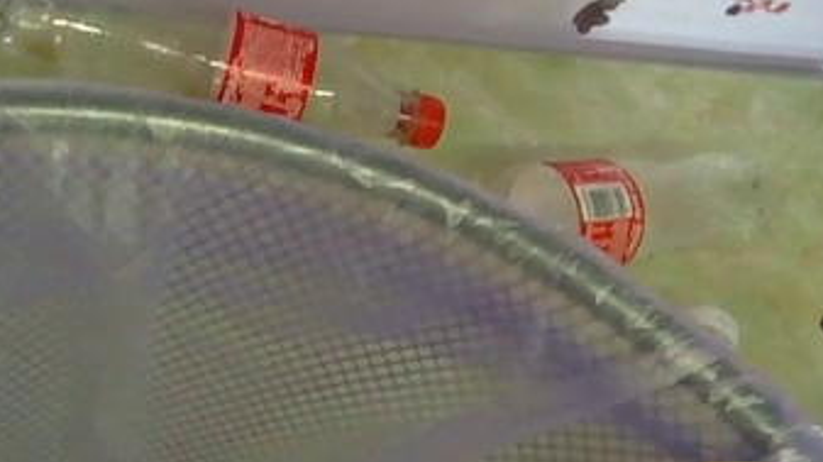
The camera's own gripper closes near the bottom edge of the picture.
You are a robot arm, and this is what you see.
the bottle located at (250, 62) left-right relation to gripper ... left
the red cap located at (426, 113) left-right offset from the jaws ... right 0.06m
the bottle located at (250, 62) offset from the fingertips along pointing direction ... 0.38m
